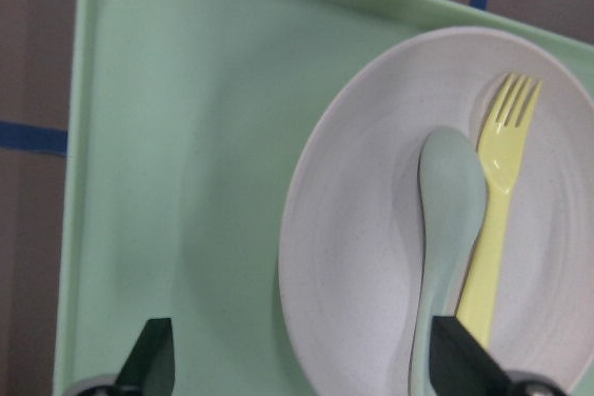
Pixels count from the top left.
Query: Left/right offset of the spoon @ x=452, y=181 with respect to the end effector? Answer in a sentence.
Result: The arm's lateral step to align the jaws with the spoon @ x=452, y=181 is 0.071 m to the right.
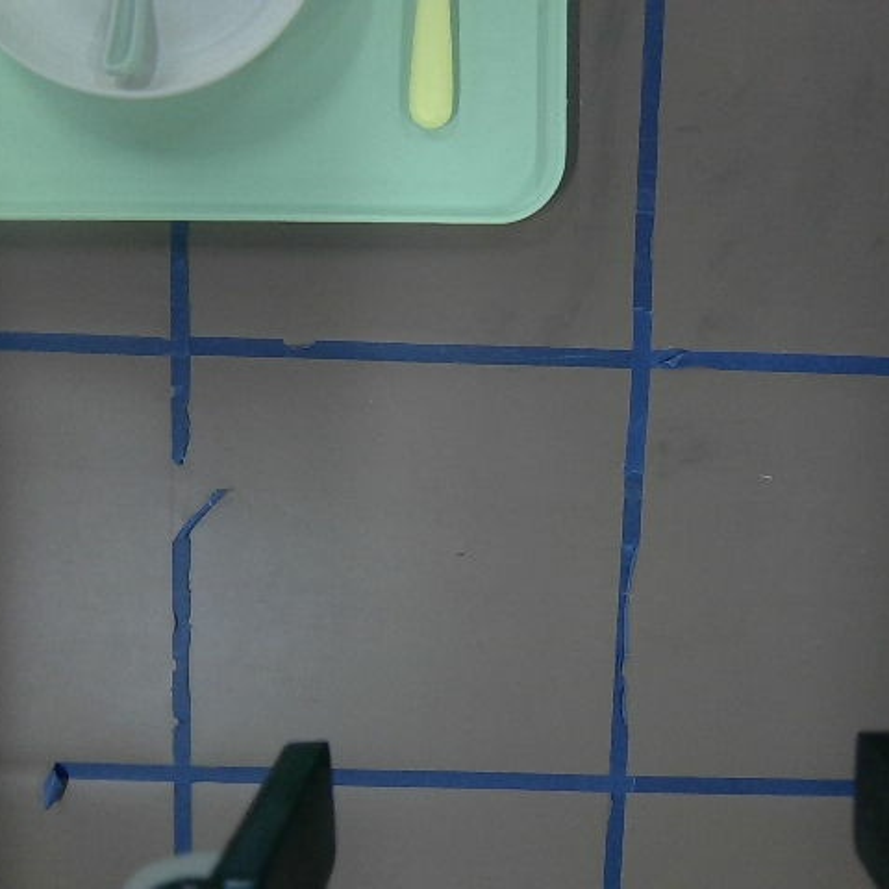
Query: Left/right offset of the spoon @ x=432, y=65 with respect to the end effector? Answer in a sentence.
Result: The arm's lateral step to align the jaws with the spoon @ x=432, y=65 is 0.061 m to the left.
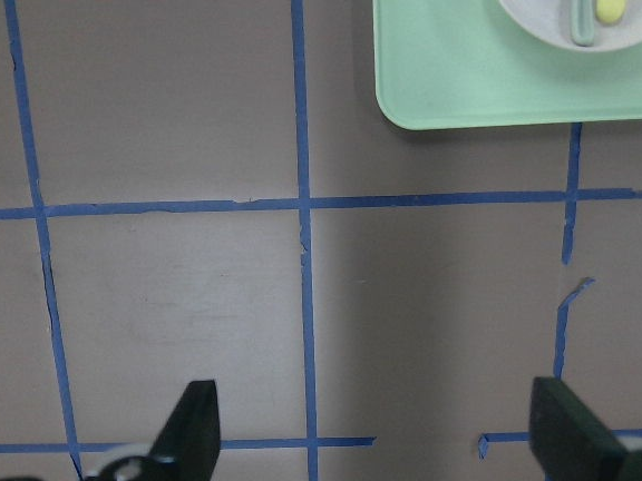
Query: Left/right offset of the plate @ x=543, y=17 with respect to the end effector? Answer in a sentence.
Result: The arm's lateral step to align the jaws with the plate @ x=543, y=17 is 0.154 m to the right.
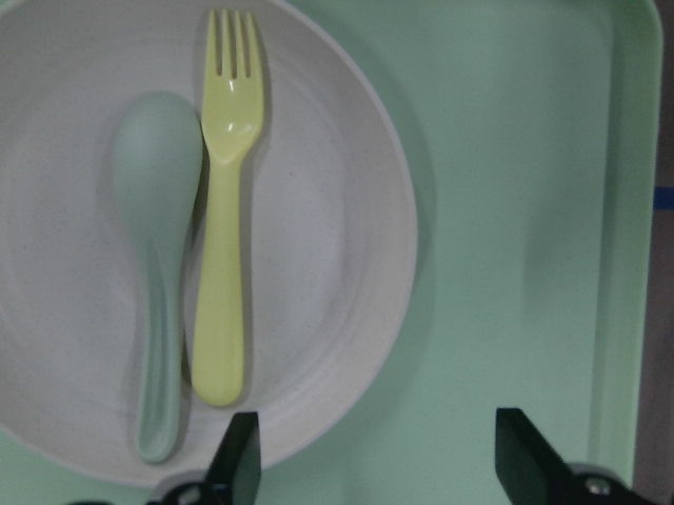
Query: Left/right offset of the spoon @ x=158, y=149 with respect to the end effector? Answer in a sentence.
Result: The arm's lateral step to align the jaws with the spoon @ x=158, y=149 is 0.084 m to the left.
